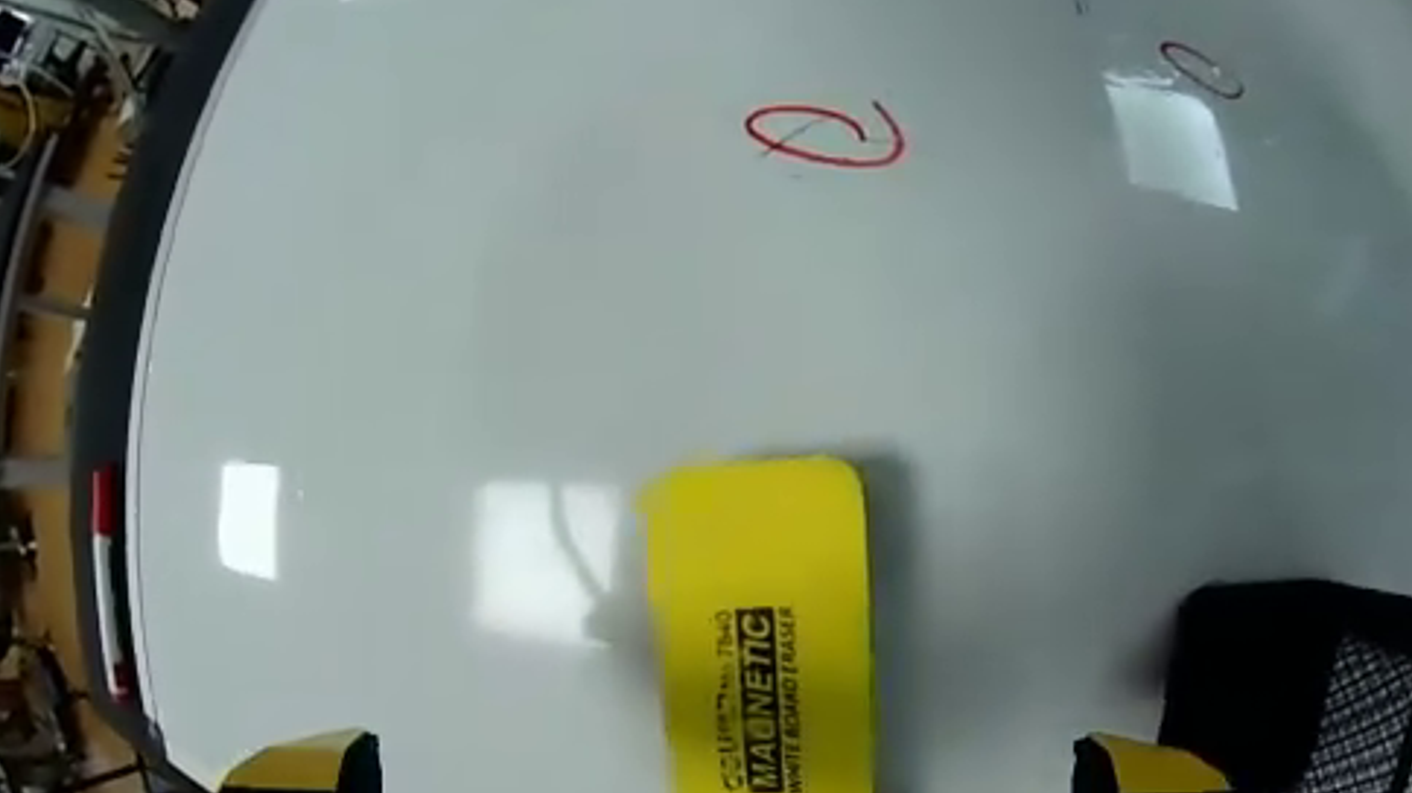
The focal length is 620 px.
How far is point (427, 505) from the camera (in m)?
0.18
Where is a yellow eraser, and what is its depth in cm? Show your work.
Position in the image: (754, 540)
Endpoints: (663, 684), (870, 671)
Size in the image = √((870 − 663)² + (684 − 671)²) = 207 px
Physical size ≈ 4.7 cm
Depth = focal length × physical size ÷ size in the image = 620 × 4.7 ÷ 207 = 14.1 cm
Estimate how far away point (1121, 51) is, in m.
0.14
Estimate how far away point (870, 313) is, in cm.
15.5
